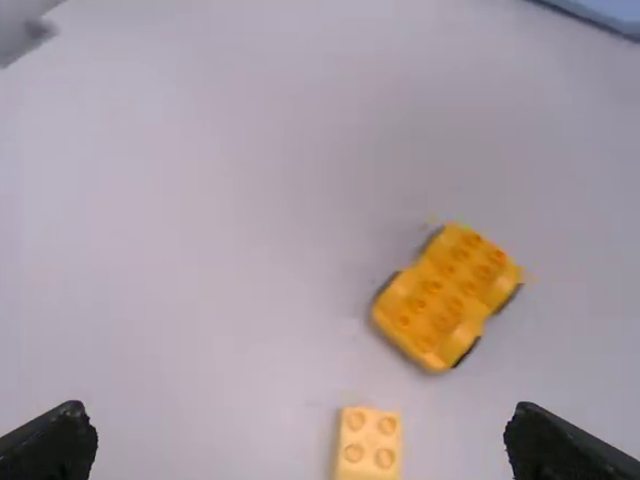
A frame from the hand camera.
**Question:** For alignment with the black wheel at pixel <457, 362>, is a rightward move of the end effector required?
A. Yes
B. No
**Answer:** A

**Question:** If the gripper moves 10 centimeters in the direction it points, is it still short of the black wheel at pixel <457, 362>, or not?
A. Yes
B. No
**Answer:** A

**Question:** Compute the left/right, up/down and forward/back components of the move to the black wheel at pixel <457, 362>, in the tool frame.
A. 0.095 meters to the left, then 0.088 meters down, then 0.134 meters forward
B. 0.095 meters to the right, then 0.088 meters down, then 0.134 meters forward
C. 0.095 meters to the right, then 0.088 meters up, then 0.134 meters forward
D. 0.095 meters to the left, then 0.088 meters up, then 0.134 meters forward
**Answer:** B

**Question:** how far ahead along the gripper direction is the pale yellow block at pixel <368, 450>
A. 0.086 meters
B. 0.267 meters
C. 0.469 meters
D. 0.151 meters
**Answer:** A

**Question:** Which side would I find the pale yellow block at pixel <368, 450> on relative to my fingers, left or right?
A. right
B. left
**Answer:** A

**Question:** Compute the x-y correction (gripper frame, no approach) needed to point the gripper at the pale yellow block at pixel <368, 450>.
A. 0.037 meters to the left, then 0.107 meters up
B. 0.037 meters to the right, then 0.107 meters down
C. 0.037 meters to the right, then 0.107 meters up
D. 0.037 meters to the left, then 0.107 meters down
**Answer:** B

